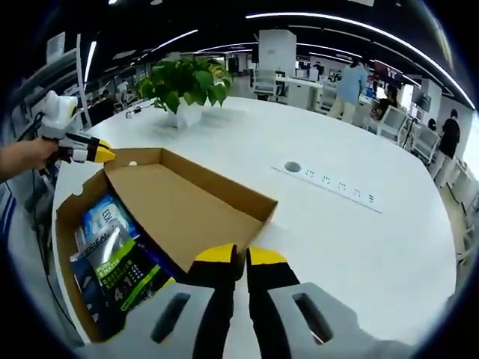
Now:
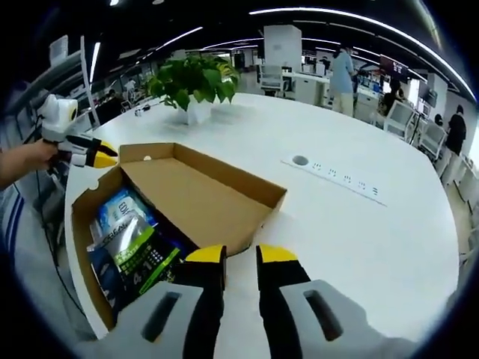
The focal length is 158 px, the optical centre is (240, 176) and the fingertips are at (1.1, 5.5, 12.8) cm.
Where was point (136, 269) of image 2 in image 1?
[117, 285]
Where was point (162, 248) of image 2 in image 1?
[142, 264]
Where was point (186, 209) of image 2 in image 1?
[168, 221]
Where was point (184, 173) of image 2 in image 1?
[169, 181]
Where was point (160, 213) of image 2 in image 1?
[140, 226]
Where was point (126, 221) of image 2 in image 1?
[108, 230]
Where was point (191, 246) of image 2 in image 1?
[172, 264]
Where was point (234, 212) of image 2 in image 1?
[221, 226]
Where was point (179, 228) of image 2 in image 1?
[158, 244]
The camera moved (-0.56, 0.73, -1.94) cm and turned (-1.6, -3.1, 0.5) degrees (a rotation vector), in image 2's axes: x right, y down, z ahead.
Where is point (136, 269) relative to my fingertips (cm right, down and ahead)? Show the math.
Same point in image 1: (117, 285)
Lens distortion: too large to triangulate
Estimated depth ≈ 12.8 cm
Right of the camera ≈ -11.9 cm
Down from the camera ≈ 10.7 cm
From the fingertips = (right, down, depth) − fingertips = (-11.9, 10.7, 12.8) − (1.1, 5.5, 12.8) = (-13.0, 5.2, 0.0) cm
Would the fingertips close on that exact spot? no
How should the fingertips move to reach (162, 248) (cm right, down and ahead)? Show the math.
Same point in image 1: (142, 264)
Lens distortion: too large to triangulate
Estimated depth ≈ 15.3 cm
Right of the camera ≈ -9.0 cm
Down from the camera ≈ 8.3 cm
From the fingertips = (right, down, depth) − fingertips = (-9.0, 8.3, 15.3) − (1.1, 5.5, 12.8) = (-10.1, 2.8, 2.5) cm
Would the fingertips close on that exact spot? no
